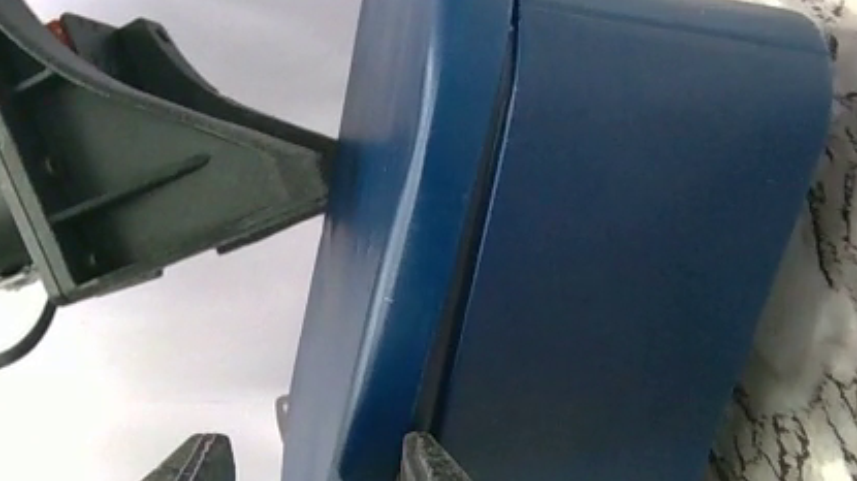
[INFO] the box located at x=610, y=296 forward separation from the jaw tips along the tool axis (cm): 1.5
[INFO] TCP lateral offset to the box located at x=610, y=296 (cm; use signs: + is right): 5.2
